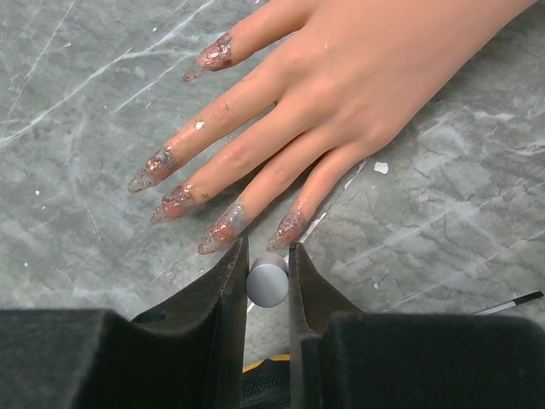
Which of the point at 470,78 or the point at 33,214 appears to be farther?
the point at 33,214

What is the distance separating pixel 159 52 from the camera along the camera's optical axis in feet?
0.755

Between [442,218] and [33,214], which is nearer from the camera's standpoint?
[442,218]

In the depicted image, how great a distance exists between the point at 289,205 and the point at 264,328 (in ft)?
0.215

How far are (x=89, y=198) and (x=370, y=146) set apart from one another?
16.7 cm

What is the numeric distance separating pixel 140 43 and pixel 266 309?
0.181 metres

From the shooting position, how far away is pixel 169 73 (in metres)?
0.227

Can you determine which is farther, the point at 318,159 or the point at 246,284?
the point at 318,159

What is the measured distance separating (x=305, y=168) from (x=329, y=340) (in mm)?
153

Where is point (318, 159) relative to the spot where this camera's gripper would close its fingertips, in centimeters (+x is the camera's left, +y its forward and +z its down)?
(-2.5, 4.6, -4.2)

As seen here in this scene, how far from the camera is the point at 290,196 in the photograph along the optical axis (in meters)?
0.199

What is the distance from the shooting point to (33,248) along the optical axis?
230mm

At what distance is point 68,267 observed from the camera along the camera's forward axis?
223 millimetres

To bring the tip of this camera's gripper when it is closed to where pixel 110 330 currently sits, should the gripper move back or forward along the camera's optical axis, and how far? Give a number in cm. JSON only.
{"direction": "back", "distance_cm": 11.1}

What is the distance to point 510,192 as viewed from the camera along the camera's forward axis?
17.6 centimetres

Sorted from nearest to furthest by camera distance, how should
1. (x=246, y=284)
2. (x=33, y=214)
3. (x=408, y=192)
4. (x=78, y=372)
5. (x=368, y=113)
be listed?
(x=78, y=372) → (x=246, y=284) → (x=368, y=113) → (x=408, y=192) → (x=33, y=214)

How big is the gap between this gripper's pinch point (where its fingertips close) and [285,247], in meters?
0.046

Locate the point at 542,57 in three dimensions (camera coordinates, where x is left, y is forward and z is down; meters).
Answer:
(-0.138, 0.181, -0.075)

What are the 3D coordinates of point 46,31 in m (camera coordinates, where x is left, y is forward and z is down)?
(0.153, 0.252, -0.117)

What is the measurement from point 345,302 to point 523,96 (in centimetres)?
16.4

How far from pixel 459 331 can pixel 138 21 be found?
0.860ft

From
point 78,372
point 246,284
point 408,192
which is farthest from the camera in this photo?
point 408,192

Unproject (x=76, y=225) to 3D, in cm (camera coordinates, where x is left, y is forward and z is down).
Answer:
(11.8, 22.6, 1.3)

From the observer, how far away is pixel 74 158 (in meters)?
0.233

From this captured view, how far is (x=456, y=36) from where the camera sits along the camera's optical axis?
153mm

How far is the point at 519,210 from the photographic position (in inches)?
6.86

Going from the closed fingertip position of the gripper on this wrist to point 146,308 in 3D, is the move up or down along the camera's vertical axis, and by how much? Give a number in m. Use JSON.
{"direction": "down", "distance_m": 0.040}
